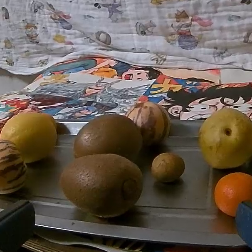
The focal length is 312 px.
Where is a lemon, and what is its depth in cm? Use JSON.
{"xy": [29, 136], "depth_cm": 30.7}
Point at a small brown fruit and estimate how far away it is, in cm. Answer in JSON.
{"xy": [167, 167], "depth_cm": 26.4}
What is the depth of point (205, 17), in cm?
55.6
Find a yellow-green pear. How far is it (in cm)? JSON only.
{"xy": [228, 138], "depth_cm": 25.0}
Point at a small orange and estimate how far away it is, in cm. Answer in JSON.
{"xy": [236, 192], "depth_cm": 21.0}
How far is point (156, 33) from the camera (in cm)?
60.5
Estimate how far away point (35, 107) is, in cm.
47.1
